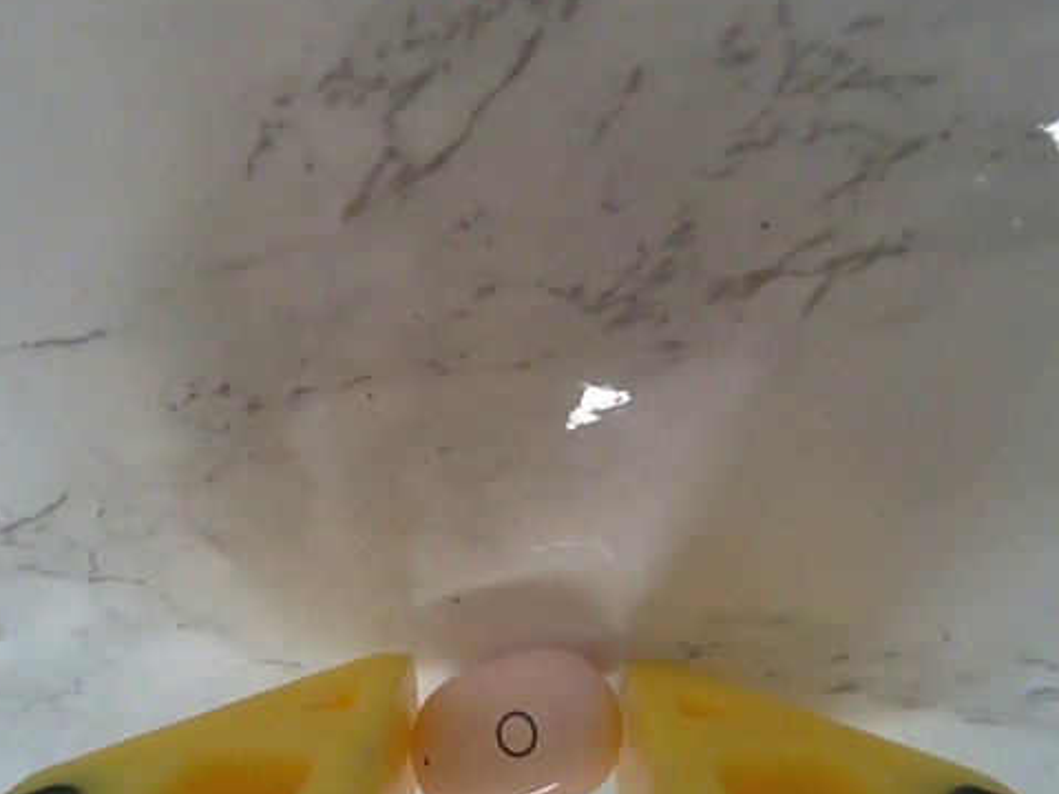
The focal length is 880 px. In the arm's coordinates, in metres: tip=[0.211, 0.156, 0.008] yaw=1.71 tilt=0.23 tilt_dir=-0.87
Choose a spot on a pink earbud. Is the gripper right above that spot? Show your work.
Pink earbud: at (516, 737)
Going straight down, the gripper lands at: (516, 696)
Offset right in the image ≈ 0.001 m
Offset up in the image ≈ 0.003 m
Image right, in the arm's axes = (cos(yaw), sin(yaw)) = (cos(1.71), sin(1.71)) = (-0.139, 0.990)
Image up, in the arm's axes = (-sin(yaw), cos(yaw)) = (-0.990, -0.139)
Move = offset right * image right + offset up * image up = 0.001 * (-0.139, 0.990) + 0.003 * (-0.990, -0.139) = (-0.003, 0.001) m
Goal = tip + move = (0.211, 0.156) + (-0.003, 0.001) = (0.208, 0.157) m
Distance to move = sqrt((-0.003)^2 + 0.001^2) = 0.003 m
Lined up (within 0.02 m)? 0.003 < 0.02, so yes
